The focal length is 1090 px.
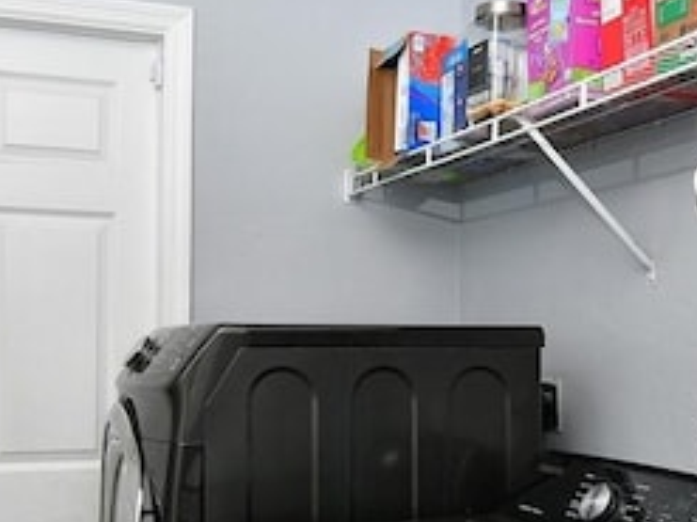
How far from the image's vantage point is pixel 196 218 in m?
2.58

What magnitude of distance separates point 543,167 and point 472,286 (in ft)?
1.44

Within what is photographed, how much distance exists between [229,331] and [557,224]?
0.92 metres

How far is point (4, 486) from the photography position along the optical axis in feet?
7.95

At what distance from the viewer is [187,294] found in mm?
2534

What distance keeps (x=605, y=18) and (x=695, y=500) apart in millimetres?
754

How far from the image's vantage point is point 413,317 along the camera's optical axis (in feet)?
9.00

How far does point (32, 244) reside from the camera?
249 centimetres

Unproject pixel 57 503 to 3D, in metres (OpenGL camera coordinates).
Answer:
(-0.66, -0.55, -2.46)

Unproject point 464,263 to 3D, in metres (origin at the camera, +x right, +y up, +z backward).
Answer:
(0.30, -0.01, -2.77)

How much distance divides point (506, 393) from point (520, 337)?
10 centimetres

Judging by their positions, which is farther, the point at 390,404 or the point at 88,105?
the point at 88,105

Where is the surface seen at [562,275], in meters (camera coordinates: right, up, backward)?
(0.46, -0.03, -2.30)

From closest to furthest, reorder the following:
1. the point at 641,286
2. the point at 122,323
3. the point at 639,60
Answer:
the point at 639,60 < the point at 641,286 < the point at 122,323

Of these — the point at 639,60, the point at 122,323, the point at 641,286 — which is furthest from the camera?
the point at 122,323

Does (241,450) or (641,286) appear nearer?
(241,450)

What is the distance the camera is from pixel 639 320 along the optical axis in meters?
2.04

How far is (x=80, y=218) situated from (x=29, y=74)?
1.13 ft

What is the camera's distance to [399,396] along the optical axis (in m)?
1.81

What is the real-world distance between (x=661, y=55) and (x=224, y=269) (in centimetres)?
134

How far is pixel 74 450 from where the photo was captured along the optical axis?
2.49m

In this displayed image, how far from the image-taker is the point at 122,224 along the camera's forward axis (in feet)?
8.42

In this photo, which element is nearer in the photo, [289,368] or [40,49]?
[289,368]
